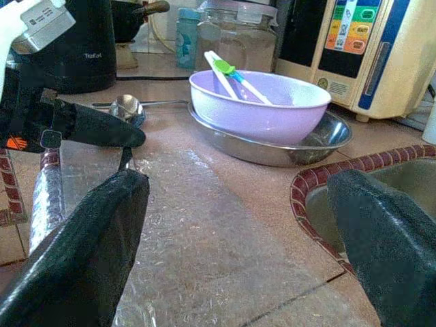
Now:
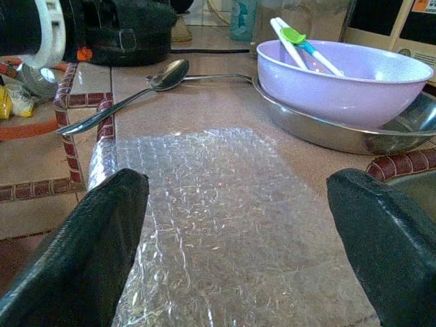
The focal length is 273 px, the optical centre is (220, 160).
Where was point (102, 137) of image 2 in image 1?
[46, 164]
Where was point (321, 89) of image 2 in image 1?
[248, 116]
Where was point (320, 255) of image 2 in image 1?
[249, 259]
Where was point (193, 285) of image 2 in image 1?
[138, 295]
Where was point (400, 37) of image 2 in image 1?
[319, 68]
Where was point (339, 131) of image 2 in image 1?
[267, 152]
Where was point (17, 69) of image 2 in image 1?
out of view
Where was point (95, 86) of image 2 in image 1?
hidden
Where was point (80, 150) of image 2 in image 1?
[20, 179]
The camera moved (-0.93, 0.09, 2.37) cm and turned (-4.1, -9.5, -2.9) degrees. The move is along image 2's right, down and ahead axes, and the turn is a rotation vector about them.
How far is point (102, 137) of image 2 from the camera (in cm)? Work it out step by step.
Match in image 1: (46, 164)
Lens distortion: small
With the camera's turn undone = (46, 164) rotated by (4.1, 9.5, 2.9) degrees = (104, 138)
Parallax in x = 104 - 102 = 2 px, too small to triangulate
Estimated depth ~ 22.7 cm
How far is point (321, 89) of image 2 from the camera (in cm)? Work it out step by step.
Match in image 1: (248, 116)
Lens distortion: small
With the camera's turn undone = (248, 116) rotated by (4.1, 9.5, 2.9) degrees = (299, 97)
Parallax in x = 299 - 321 = -22 px
Pixels from centre = 299 - 220 = 79 px
Depth = (focal length * move right - pixels from centre * move ahead) / parallax = (273 * (-0.93) - 79 * 2.37) / (-22) = (-253.89 - 187.23) / (-22) = -441.12 / (-22) = 20.1 cm
